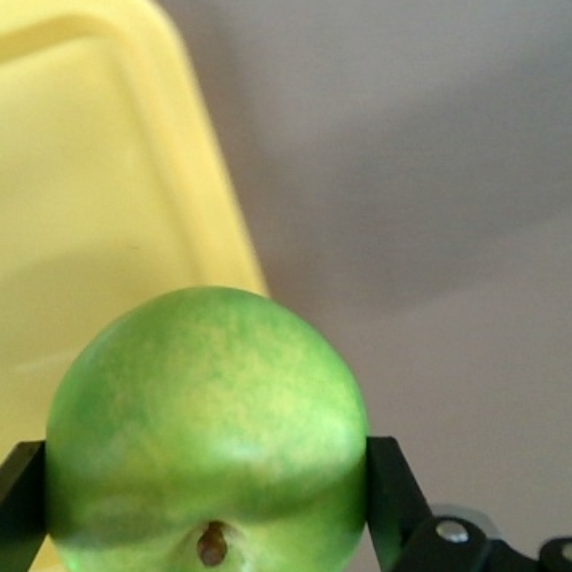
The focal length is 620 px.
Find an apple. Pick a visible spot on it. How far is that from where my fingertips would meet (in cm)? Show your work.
Where the fingertips would meet: at (207, 458), depth ≈ 16.4 cm
Apple: at (206, 437), depth ≈ 13.0 cm
Forward = object depth − fingertip depth = 13.0 − 16.4 = -3.4 cm
Right of the fingertips ≈ 0.2 cm
Down from the fingertips ≈ -1.7 cm
Straight-line distance = √(forward² + right² + down²) = √((-3.4)² + 0.2² + (-1.7)²) = 3.8 cm
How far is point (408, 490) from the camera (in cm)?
12.4
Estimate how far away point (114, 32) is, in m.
0.209
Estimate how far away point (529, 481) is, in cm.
34.1
